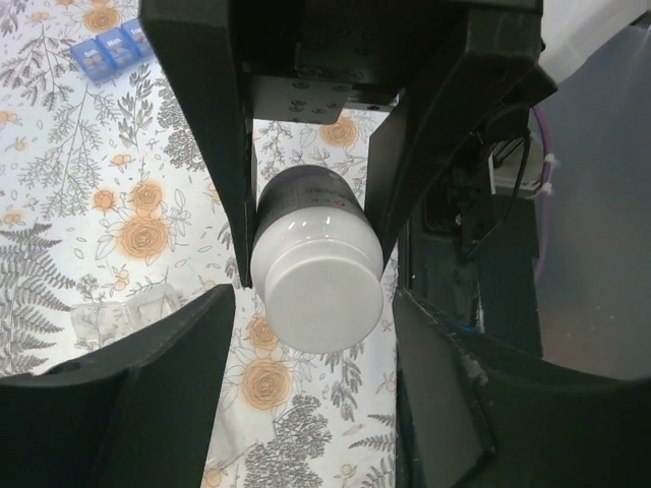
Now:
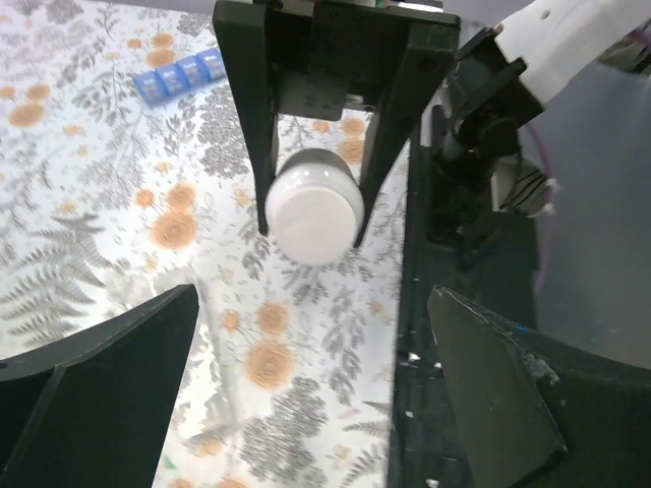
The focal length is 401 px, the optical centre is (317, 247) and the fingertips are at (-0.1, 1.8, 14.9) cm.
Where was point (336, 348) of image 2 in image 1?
[335, 360]
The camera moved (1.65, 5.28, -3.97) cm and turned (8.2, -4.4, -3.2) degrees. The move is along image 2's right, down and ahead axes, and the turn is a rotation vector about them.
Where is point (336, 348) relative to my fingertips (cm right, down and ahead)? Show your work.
Same point in image 1: (335, 360)
Lens distortion: small
Corrected for the turn = (335, 360) rotated by (-8.2, 4.4, 3.2) degrees = (359, 428)
Parallax in y = 428 - 348 = 80 px
Pixels from centre = 428 - 247 = 181 px
Depth = (focal length * move down - pixels from centre * move ahead) / parallax = (401 * 5.28 - 181 * (-3.97)) / 80 = (2117.28 - (-718.57)) / 80 = 2835.85 / 80 = 35.4 cm
Right of the camera = (x - centre x) * depth / focal length = (336 - 317) * 35.4 / 401 = 1.7 cm
Down from the camera = (y - centre y) * depth / focal length = (348 - 247) * 35.4 / 401 = 8.9 cm
Offset = (right, down, depth) - fingertips = (1.7, 8.9, 35.4) - (-0.1, 1.8, 14.9) = (1.8, 7.1, 20.5) cm
Between the fingers? no
